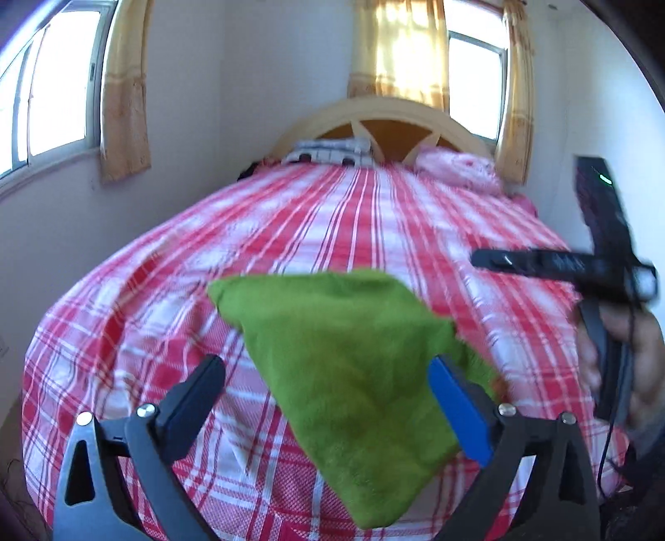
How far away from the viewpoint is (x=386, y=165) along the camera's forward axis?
5.436 ft

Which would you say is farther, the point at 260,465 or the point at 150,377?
the point at 150,377

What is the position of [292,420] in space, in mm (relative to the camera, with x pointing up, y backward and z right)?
(-95, -158, -23)

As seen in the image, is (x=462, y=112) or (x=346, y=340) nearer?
(x=346, y=340)

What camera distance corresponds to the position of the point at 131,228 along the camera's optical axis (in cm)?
109.2

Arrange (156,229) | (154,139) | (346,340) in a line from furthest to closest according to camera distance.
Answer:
(154,139) > (156,229) > (346,340)

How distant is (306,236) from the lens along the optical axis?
1.754 ft

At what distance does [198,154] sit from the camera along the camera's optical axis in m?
1.580

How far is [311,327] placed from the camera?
0.704 ft

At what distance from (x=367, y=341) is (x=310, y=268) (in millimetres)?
232

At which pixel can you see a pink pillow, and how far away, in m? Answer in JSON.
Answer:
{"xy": [457, 167], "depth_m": 1.302}

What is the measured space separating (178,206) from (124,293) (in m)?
1.473

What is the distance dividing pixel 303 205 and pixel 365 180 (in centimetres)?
51.3

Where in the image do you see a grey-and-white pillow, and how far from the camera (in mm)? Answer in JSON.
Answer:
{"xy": [328, 154], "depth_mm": 1468}

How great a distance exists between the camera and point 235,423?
0.186 m

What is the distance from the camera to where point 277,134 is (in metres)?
1.785

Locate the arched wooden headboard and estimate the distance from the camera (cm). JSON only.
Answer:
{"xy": [382, 117], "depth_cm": 153.4}

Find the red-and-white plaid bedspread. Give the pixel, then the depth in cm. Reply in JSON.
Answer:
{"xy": [374, 217], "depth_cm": 64.1}

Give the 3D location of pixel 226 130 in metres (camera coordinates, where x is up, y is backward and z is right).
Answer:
(1.333, -1.807, -0.859)

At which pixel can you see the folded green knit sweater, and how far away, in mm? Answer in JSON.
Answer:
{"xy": [345, 362], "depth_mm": 192}

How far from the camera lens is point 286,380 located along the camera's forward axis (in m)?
0.175

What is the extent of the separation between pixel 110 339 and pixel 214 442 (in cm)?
20.3
